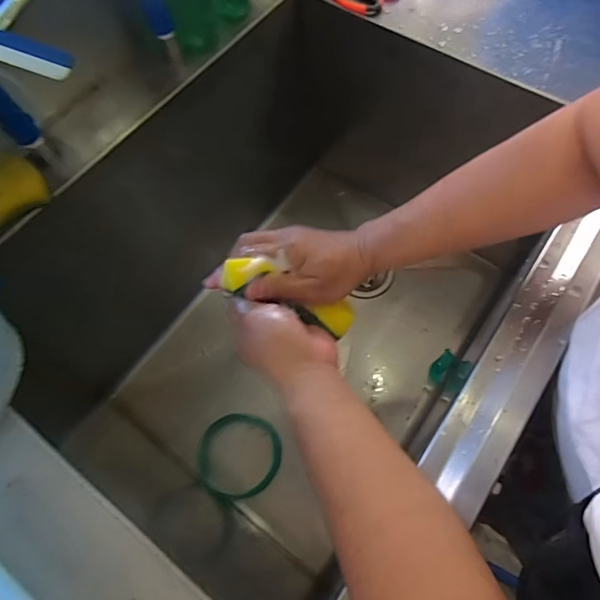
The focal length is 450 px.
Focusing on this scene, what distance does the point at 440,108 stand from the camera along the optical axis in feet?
2.053

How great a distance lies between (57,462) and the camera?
40.1 centimetres

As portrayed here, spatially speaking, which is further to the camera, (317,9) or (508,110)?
(317,9)

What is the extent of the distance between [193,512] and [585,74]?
756 millimetres

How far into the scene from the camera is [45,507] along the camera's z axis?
0.387 metres

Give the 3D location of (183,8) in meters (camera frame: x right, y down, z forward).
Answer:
(-0.139, -0.359, 0.551)

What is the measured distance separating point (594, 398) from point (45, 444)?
42.6 centimetres

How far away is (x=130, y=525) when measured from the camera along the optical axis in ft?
1.230

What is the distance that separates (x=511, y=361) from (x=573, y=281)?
9.6 cm

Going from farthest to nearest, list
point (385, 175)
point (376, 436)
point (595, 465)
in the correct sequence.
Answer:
1. point (385, 175)
2. point (376, 436)
3. point (595, 465)

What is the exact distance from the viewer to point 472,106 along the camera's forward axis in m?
0.581

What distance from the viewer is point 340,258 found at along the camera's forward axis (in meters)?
0.397

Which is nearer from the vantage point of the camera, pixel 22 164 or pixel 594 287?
pixel 594 287

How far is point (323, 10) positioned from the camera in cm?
61.0

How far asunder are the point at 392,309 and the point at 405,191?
224 mm

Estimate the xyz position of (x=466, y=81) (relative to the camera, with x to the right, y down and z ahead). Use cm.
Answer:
(21.9, -28.5, 55.7)

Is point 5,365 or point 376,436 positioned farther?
point 5,365

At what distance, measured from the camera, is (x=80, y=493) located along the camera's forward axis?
38.8cm

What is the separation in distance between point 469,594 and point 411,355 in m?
0.594

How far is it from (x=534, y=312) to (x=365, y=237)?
0.168m

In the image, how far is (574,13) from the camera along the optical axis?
0.549 metres

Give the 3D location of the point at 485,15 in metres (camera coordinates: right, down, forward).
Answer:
(0.250, -0.381, 0.564)

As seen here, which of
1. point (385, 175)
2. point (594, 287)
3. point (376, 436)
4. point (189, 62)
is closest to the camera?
point (376, 436)
